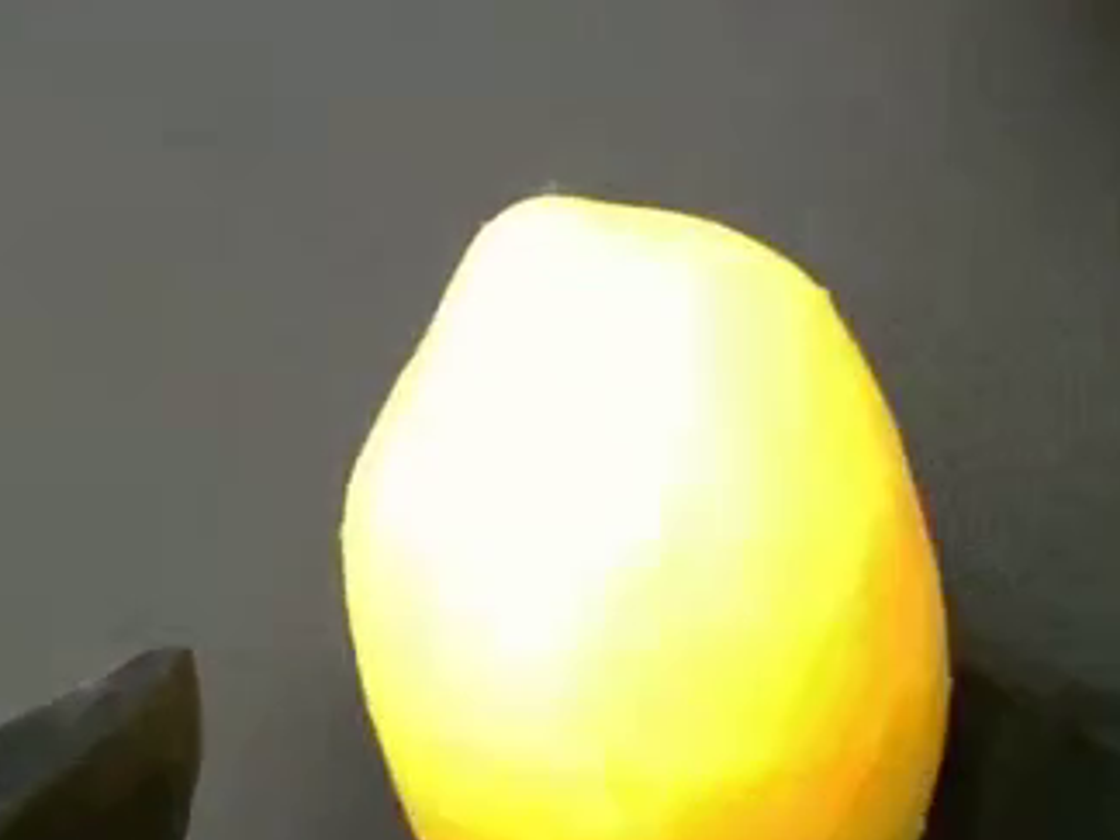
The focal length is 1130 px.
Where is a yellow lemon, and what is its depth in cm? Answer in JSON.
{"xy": [651, 617], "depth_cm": 8.4}
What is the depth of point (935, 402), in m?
0.121
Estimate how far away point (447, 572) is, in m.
0.091
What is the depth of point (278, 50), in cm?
14.9
